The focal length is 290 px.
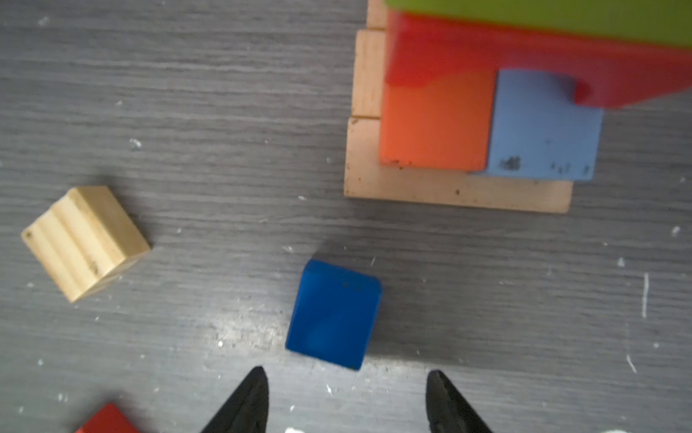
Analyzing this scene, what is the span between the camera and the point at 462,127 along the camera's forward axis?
0.073m

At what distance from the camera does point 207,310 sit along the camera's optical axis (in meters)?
0.120

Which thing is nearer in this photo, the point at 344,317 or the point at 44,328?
the point at 344,317

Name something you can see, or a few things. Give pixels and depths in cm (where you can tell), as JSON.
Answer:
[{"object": "lime green block", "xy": [575, 3]}, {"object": "dark blue cube", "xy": [333, 313], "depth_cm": 9.8}]

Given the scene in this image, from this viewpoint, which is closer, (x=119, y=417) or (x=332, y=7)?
(x=332, y=7)

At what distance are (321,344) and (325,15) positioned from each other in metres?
0.108

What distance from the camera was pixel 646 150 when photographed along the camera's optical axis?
9.8 cm

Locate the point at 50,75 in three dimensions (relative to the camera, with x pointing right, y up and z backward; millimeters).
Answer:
(-113, 51, -112)

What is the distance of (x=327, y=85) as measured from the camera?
0.341 feet

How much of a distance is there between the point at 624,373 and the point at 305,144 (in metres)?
0.149

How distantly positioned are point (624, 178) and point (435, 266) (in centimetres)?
7.2

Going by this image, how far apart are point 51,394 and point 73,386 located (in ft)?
0.041

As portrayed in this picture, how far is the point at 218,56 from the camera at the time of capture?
10.6 centimetres

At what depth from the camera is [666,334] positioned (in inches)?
4.16

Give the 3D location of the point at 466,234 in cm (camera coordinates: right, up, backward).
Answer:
(4.5, -0.6, -10.6)

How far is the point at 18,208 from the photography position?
121 millimetres

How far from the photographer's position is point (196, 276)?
0.388 feet
